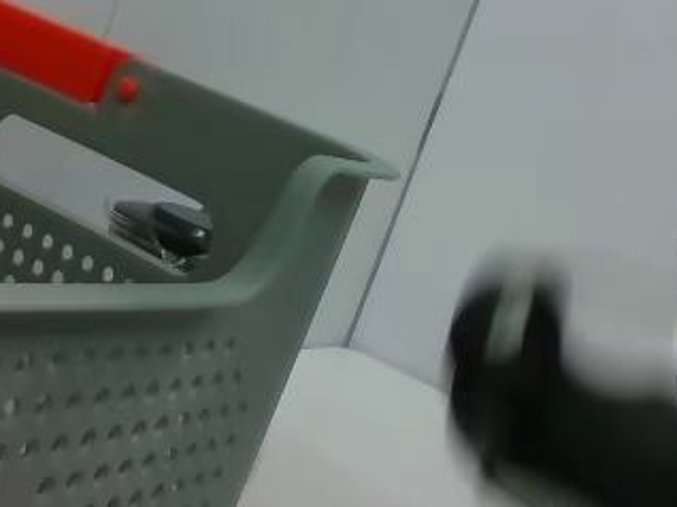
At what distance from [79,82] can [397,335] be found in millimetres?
563

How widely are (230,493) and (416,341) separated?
61.2cm

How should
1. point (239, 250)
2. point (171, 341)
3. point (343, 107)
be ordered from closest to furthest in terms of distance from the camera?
point (171, 341)
point (239, 250)
point (343, 107)

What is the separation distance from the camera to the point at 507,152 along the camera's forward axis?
951mm

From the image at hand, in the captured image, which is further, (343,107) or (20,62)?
(343,107)

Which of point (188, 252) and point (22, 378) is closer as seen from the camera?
point (22, 378)

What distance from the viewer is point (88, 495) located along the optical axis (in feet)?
1.001

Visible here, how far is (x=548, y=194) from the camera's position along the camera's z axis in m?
0.940

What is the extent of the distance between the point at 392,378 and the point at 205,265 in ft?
1.819

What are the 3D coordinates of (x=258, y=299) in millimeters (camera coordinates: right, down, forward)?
(-21, 12, 339)

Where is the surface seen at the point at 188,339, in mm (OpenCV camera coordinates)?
(-37, 21, 316)

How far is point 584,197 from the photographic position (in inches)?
36.62

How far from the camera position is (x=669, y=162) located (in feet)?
2.973

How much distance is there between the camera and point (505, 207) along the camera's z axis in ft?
3.128

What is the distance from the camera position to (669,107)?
2.967 ft

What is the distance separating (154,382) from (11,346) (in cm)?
6.1

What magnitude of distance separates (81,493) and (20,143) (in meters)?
0.360

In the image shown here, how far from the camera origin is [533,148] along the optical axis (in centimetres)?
94.3

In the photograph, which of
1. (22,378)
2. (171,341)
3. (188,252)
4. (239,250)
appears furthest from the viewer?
(188,252)

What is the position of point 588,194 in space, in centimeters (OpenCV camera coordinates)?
(17.6, -4.2, 92.9)

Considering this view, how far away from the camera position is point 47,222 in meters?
0.458

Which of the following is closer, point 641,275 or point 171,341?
point 171,341

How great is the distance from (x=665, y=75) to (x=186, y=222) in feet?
1.468
